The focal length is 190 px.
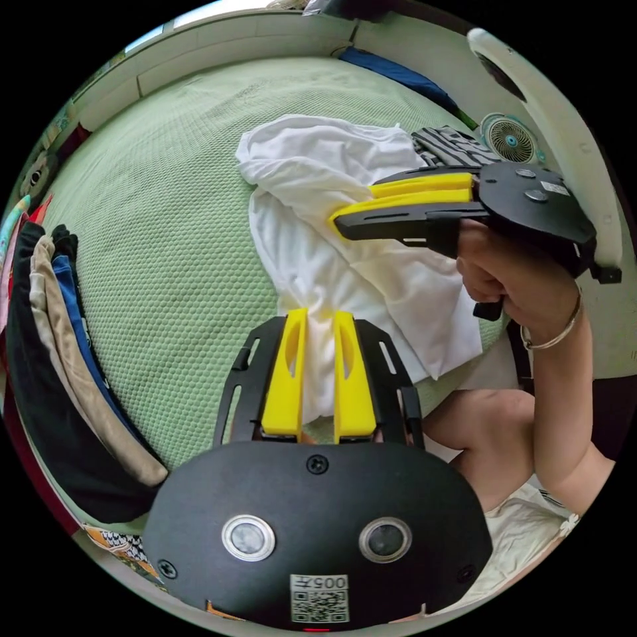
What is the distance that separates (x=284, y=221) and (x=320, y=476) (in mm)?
215

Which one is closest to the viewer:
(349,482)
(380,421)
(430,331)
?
(349,482)

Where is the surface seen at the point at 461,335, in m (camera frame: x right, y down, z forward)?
(0.183, 0.016, 0.202)

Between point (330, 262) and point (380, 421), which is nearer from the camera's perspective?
point (380, 421)

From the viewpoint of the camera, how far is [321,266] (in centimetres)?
18.8

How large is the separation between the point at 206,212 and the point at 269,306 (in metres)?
0.148

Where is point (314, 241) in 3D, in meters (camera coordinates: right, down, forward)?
(-0.007, -0.087, 0.188)

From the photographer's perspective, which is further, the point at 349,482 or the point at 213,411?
the point at 213,411

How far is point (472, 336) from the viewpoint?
0.203 metres

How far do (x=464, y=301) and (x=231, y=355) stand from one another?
291mm

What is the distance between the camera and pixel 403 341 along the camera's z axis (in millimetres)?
202

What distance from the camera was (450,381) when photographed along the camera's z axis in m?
0.227

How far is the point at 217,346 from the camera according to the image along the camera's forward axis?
6.82 inches

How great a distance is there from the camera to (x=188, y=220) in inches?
6.85

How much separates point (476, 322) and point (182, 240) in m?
0.396

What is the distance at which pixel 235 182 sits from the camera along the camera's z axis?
18.8 cm

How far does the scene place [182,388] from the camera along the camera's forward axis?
0.160m

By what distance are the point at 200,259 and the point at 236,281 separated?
5.2cm

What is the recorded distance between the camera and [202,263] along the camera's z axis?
0.175 meters

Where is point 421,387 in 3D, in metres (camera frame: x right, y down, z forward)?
(0.129, 0.082, 0.209)

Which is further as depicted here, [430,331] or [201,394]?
[430,331]

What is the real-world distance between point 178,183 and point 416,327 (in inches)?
14.55

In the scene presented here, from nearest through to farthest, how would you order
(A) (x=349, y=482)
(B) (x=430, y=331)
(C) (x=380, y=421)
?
(A) (x=349, y=482) → (C) (x=380, y=421) → (B) (x=430, y=331)
